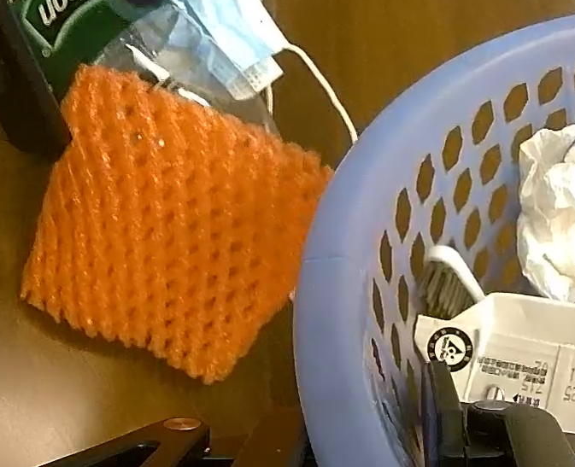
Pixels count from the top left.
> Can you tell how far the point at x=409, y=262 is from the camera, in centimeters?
Around 14.3 centimeters
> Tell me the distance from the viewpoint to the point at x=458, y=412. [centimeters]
Around 10.1 centimeters
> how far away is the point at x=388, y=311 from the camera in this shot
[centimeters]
Around 13.0 centimeters
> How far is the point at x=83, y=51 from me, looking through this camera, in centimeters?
Around 18.6 centimeters
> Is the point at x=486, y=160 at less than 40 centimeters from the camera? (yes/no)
Yes
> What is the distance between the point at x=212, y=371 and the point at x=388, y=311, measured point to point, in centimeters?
Around 9.3 centimeters
